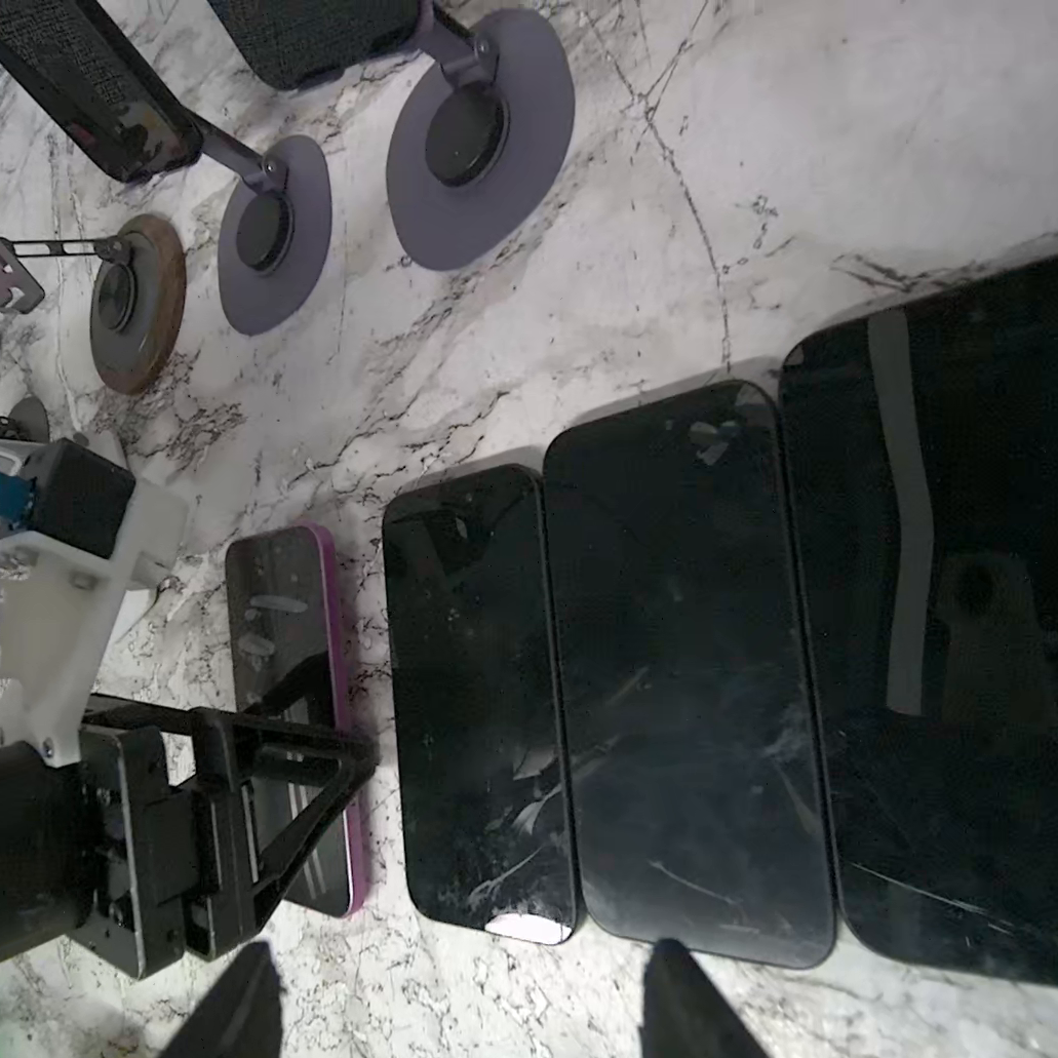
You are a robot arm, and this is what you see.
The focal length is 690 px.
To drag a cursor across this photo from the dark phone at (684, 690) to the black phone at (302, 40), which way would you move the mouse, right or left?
Left
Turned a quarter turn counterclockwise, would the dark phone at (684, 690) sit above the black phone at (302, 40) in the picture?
Yes
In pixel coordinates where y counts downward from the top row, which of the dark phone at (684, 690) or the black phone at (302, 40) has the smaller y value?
The black phone
